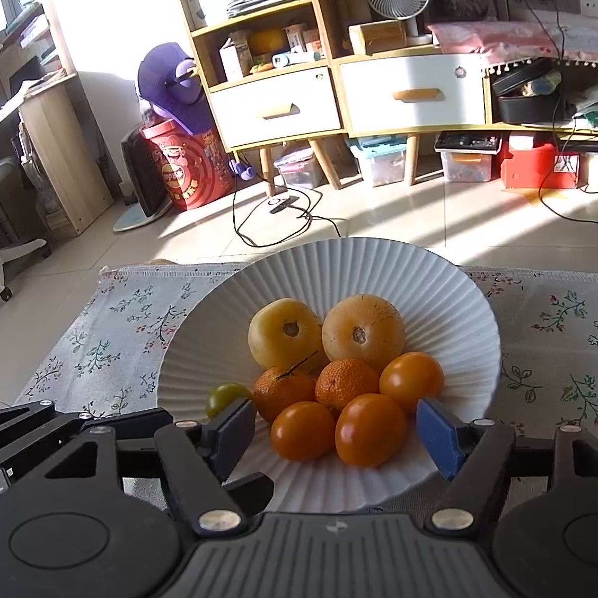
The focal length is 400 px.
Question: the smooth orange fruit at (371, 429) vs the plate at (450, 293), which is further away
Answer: The plate.

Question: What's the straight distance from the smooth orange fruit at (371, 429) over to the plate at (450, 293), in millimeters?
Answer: Around 112 millimeters.

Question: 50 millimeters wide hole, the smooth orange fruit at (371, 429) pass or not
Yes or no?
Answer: Yes.

